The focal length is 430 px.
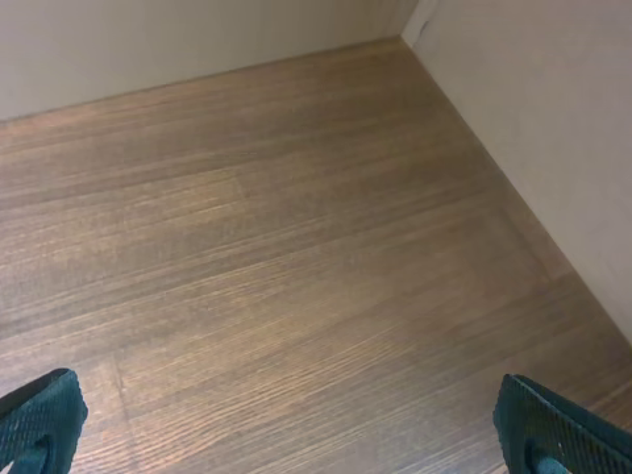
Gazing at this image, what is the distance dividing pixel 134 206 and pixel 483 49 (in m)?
0.442

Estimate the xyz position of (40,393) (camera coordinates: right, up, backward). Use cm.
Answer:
(-5.2, -2.9, -7.6)

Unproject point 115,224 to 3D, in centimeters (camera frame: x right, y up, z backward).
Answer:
(-20.0, 1.2, -41.1)

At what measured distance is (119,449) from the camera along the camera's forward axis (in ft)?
1.082

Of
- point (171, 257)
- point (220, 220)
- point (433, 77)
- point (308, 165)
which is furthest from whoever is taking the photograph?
point (433, 77)

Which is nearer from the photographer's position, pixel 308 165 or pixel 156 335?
pixel 156 335

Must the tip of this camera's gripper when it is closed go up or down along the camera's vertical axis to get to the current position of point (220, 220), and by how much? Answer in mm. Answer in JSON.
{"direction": "up", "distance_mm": 52}

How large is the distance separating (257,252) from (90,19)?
0.273m

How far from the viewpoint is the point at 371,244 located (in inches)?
18.20

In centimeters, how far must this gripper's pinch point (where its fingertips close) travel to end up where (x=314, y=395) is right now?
30.5

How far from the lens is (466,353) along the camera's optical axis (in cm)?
43.0

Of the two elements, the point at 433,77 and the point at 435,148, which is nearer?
the point at 435,148

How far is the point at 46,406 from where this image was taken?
0.256ft

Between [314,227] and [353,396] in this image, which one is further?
[314,227]

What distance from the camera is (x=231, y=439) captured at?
1.152 ft

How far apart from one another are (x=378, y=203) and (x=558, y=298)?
221 millimetres

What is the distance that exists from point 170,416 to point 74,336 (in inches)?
4.34

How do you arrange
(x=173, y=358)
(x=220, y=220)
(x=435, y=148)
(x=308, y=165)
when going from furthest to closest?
(x=435, y=148)
(x=308, y=165)
(x=220, y=220)
(x=173, y=358)

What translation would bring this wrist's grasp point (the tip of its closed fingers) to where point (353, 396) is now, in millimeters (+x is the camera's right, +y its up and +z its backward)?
(40, -110, -293)

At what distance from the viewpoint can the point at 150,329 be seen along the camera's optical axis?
0.375 metres

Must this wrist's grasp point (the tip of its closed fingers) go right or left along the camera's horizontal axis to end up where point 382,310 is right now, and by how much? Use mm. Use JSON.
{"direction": "right", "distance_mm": 72}

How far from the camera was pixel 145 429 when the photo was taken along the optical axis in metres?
0.340

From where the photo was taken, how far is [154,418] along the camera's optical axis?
345 mm

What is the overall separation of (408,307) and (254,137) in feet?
0.837

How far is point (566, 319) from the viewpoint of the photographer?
0.472m

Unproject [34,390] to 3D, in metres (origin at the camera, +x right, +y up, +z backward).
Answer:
(-0.052, -0.029, -0.076)

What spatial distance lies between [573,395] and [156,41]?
55.9 centimetres
